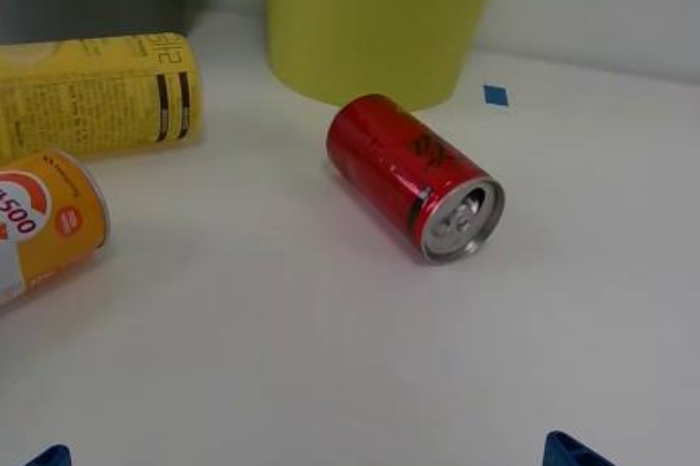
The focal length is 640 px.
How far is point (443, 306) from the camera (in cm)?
31.7
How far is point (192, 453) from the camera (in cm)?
23.7
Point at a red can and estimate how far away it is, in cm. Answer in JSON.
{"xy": [444, 204], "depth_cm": 31.2}
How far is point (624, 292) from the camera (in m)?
0.341
